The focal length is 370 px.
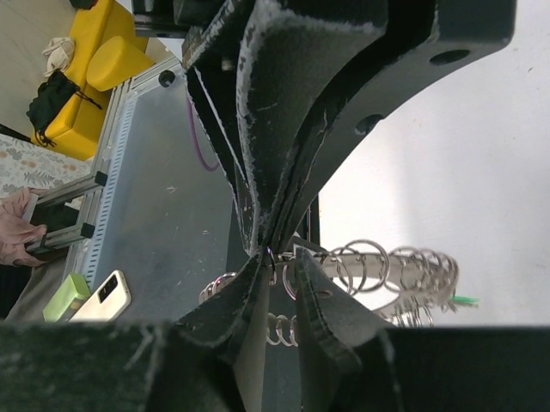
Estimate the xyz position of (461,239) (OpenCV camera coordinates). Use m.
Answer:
(0.197, 0.036, 0.385)

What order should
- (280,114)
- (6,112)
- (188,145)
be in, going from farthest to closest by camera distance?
(6,112), (188,145), (280,114)

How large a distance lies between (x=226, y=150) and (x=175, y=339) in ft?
0.396

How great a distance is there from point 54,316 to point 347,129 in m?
0.784

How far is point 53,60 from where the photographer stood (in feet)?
7.939

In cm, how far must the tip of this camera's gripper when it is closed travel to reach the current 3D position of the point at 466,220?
31.4

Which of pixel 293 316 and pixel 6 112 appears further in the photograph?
pixel 6 112

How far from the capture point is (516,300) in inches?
13.23

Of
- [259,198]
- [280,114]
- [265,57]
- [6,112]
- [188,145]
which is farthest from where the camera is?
[6,112]

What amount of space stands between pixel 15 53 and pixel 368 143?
2746mm

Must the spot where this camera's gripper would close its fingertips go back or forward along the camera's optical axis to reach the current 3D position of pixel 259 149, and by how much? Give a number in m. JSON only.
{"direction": "back", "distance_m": 0.046}

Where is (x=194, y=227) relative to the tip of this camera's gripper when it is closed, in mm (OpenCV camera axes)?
(-136, 16, 473)

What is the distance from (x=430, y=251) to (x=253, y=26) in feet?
1.191

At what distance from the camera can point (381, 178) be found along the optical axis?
1.527ft

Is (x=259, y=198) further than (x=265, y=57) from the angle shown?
Yes

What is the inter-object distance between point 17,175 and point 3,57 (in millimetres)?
780

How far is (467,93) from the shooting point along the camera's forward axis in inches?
17.48

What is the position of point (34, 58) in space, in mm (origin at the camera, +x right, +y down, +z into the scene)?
(-1586, -975, 2481)

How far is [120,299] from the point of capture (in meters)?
0.639

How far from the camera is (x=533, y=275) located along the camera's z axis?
33.6 cm

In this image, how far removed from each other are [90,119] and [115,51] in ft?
1.402

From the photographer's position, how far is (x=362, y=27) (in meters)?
0.064

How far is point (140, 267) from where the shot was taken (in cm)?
66.1

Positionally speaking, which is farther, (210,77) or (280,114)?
(210,77)

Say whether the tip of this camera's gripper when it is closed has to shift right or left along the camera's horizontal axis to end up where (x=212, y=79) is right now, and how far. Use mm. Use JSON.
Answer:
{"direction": "left", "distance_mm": 24}

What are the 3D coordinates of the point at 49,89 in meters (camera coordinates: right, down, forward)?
(-1.370, -0.708, 2.280)

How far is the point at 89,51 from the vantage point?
2.391m
